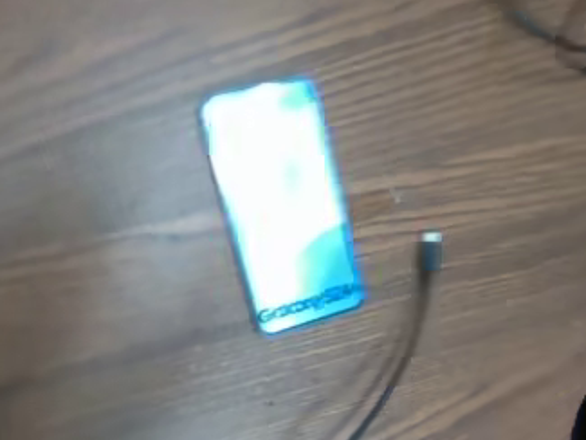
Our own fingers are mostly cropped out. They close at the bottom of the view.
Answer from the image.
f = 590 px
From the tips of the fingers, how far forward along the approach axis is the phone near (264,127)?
~30.6 centimeters.

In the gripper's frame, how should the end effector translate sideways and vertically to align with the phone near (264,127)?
Left 0.3 centimeters; down 4.3 centimeters.

